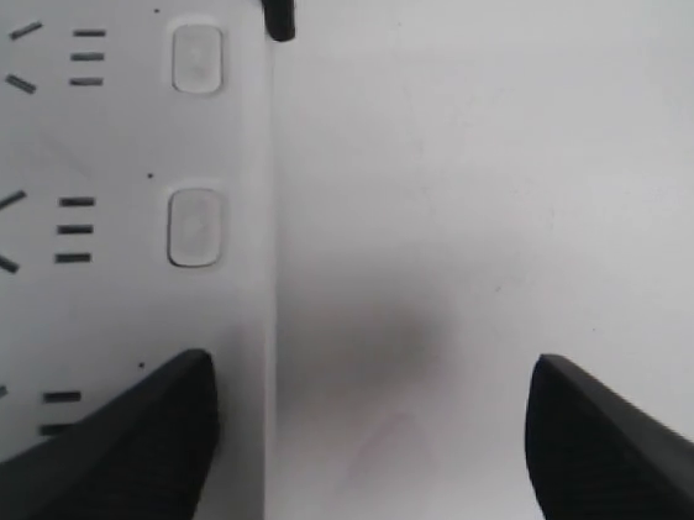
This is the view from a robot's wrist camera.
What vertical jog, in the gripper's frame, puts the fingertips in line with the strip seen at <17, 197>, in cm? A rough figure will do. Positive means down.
-4
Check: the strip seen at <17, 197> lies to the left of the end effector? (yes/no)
Yes.
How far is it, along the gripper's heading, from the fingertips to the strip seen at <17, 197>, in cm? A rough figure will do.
3
